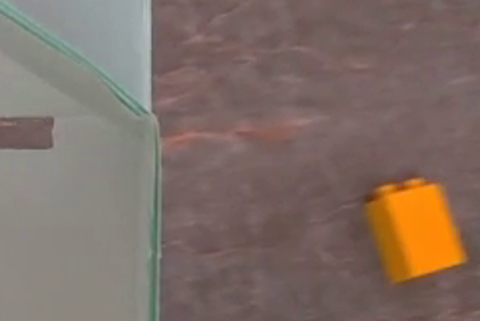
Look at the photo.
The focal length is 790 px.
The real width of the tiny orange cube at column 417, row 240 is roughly 1.4 inches.
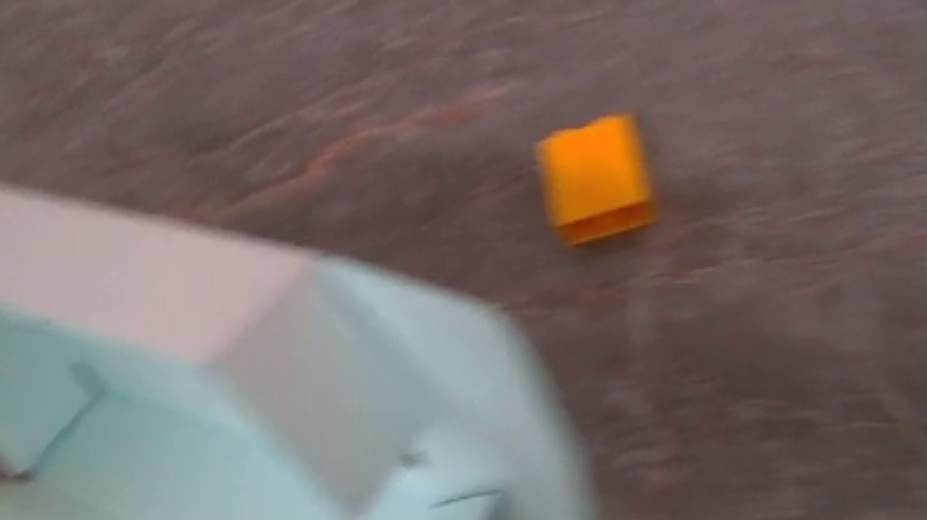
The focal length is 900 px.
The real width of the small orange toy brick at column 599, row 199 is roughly 1.4 inches.
